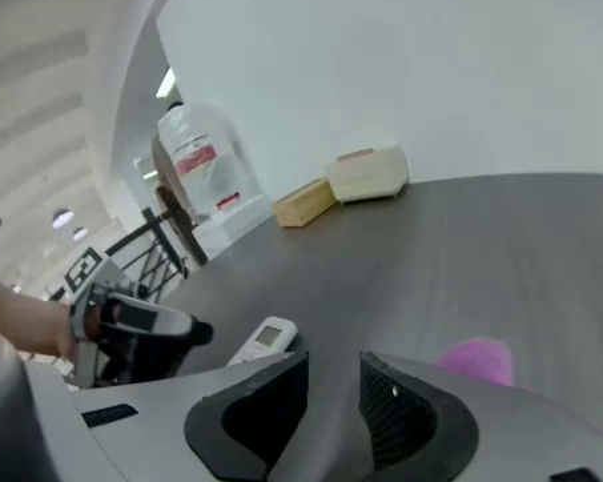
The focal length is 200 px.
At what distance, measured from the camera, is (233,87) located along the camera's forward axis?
713 mm

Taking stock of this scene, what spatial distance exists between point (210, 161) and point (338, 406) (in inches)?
32.14

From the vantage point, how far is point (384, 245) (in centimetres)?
32.6

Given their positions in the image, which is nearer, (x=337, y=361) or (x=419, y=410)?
(x=419, y=410)

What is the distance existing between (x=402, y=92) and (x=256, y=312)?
2.049 ft

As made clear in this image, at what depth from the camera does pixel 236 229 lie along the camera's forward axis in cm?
75.4

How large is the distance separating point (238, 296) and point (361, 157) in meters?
0.42

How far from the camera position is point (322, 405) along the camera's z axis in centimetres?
14.4

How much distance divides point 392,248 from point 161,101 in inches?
152.80

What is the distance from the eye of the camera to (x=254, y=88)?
67.0 centimetres

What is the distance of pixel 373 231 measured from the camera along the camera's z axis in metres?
0.39

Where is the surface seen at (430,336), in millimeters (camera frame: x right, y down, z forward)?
(121, 90, 156)

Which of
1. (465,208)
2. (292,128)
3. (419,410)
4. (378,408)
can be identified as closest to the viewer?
(419,410)

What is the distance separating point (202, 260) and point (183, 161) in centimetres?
158.2

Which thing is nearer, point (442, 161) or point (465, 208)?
point (465, 208)

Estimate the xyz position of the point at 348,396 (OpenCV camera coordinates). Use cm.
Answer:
(3.7, 13.4, 14.2)

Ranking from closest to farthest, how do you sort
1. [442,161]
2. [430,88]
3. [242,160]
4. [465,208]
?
1. [465,208]
2. [430,88]
3. [442,161]
4. [242,160]

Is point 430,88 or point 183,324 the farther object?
point 430,88

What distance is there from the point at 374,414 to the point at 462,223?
1.104 feet

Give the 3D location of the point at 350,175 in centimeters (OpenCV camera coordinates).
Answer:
(12.9, -17.8, 51.7)

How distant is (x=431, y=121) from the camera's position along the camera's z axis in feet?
1.41

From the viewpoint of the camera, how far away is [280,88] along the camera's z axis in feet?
2.03

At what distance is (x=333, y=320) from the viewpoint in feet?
0.75
